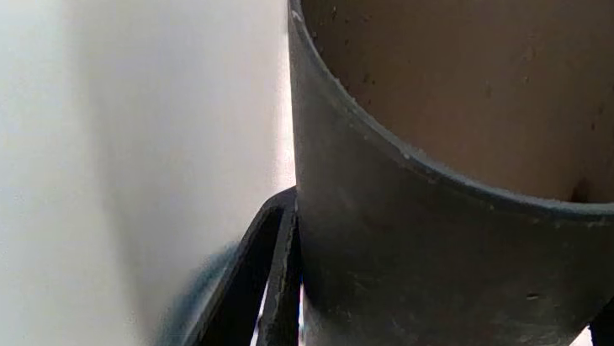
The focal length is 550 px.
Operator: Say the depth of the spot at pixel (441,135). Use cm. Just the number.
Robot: 13.9
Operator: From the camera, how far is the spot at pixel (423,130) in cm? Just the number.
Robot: 13.8
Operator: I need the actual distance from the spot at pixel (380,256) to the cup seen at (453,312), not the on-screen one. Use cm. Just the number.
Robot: 1.6
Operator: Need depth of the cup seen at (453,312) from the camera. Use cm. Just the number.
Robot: 8.5
